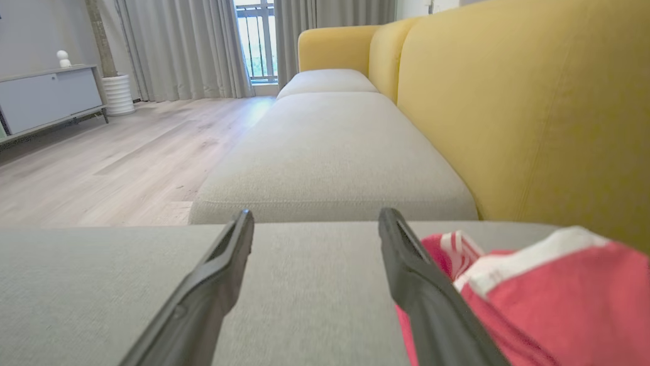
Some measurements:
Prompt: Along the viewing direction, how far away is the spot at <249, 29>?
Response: 3.49m from the camera.

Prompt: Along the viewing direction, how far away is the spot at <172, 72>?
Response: 3.51m from the camera.

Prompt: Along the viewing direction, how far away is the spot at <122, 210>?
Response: 1.21m from the camera.

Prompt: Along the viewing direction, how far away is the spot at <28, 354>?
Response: 0.22m from the camera.

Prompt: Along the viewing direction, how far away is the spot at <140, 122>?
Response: 2.64m from the camera.

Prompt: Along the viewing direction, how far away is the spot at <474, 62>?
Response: 0.66m from the camera.

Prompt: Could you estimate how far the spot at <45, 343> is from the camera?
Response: About 0.23m from the camera.

